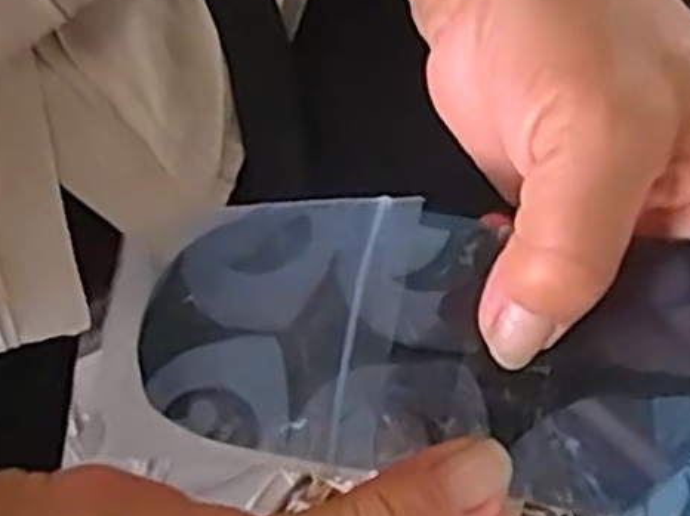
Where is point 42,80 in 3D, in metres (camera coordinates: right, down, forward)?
(-0.089, -0.053, 0.311)

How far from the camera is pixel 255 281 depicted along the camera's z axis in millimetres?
255

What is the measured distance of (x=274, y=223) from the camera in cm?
25.9

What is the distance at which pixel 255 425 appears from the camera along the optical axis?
240 mm

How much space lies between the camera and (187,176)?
0.371m

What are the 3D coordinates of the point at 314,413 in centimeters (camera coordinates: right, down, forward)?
(-0.6, 3.4, 23.1)

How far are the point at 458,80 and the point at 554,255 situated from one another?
6.1 cm

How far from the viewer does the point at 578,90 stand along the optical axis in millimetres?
196

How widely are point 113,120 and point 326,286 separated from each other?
0.122 meters

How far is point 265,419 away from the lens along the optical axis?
0.784ft

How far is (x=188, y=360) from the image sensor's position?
10.15 inches

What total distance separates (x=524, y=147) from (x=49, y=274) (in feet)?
0.649

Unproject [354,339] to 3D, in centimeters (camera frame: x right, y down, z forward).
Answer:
(0.3, 1.8, 23.5)

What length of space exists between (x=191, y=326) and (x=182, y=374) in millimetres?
14

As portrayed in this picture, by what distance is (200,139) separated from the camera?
36.6 cm

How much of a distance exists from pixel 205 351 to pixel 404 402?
0.187 ft

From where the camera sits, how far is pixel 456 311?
0.228 m
